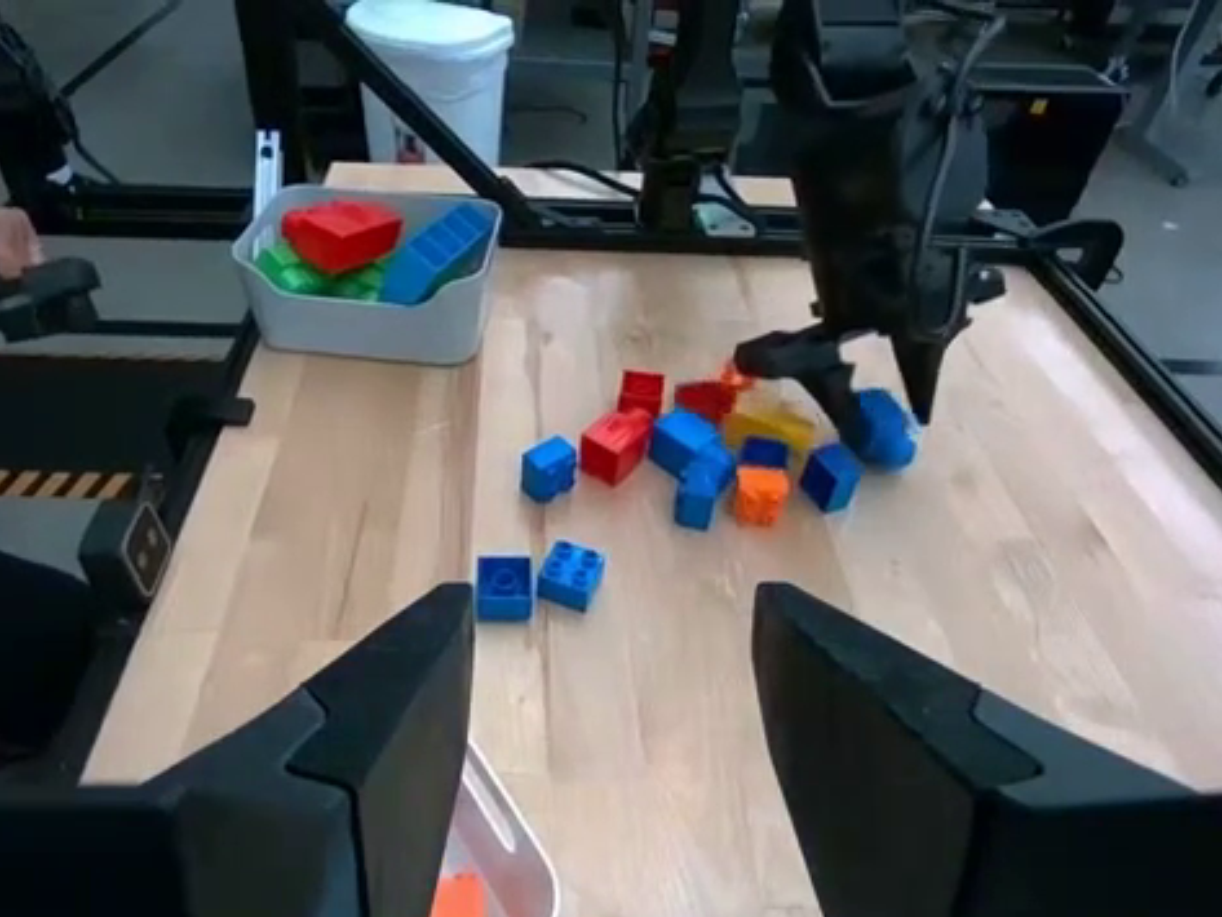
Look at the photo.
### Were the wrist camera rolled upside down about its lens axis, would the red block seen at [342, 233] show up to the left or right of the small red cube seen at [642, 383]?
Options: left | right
right

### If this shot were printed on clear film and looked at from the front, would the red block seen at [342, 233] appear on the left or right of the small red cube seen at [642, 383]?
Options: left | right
left

